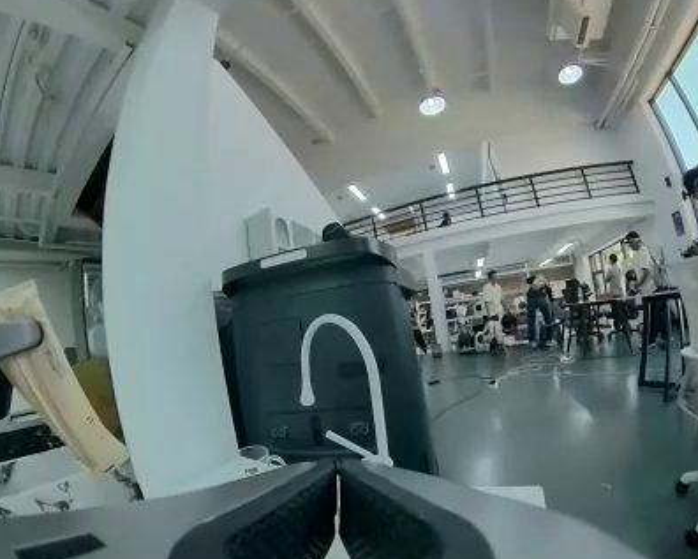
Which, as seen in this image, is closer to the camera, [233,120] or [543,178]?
[233,120]

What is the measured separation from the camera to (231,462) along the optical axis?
0.56 meters

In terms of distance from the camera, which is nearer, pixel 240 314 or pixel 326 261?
pixel 326 261

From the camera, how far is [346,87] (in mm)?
4997

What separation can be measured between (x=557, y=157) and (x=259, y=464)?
6.64 m

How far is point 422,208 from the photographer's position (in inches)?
219.78

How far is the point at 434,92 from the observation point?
15.956 feet

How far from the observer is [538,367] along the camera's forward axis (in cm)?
277.3

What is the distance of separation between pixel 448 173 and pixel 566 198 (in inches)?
95.98

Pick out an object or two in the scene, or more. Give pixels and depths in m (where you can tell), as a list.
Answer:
- dark cabinet (272,344): 0.691 m
- long tan strip (57,387)
- white faucet (376,376): 0.361 m
- white pillar (166,265): 0.610 m

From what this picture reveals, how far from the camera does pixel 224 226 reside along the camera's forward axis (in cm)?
194.9

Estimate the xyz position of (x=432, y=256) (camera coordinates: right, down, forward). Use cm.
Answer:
(166.7, -48.2, 527.2)

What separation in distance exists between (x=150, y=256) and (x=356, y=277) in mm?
528

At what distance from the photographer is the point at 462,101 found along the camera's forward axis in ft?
15.95

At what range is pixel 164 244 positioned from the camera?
61.8cm

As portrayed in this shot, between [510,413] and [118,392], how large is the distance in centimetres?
239.3

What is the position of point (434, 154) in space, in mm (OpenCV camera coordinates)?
(1770, -2655, 5386)

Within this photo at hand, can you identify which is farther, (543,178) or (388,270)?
(543,178)
